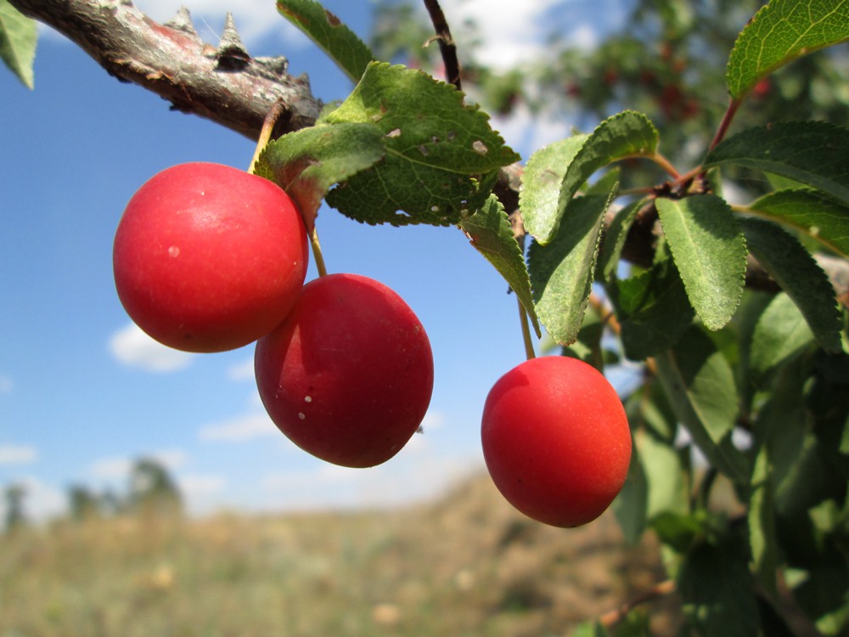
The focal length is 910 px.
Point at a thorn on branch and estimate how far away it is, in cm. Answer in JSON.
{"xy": [231, 48], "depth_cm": 13.3}
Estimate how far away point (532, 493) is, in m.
0.128
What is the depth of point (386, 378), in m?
0.116
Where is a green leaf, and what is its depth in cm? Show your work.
Position in the image: (418, 151)
Edges: (359, 83), (471, 211)
Apparent span = sqrt((471 - 359)^2 + (211 - 83)^2) = 170 px
Real span: about 2.2 cm
Distance = focal length * real span / apparent span = 910 * 2.2 / 170 = 11.8 cm
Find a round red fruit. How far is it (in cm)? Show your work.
Position in the image: (209, 256)
Edges: (115, 277), (306, 236)
Apparent span = sqrt((306 - 115)^2 + (277 - 236)^2) = 195 px
Real span: about 2.3 cm
Distance = focal length * real span / apparent span = 910 * 2.3 / 195 = 10.7 cm
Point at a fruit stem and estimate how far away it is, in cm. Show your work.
Position in the image: (267, 132)
Edges: (249, 171), (281, 98)
Apparent span = sqrt((281 - 249)^2 + (171 - 98)^2) = 80 px
Real span: about 1.1 cm
Distance = focal length * real span / apparent span = 910 * 1.1 / 80 = 12.5 cm
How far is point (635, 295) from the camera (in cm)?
15.6
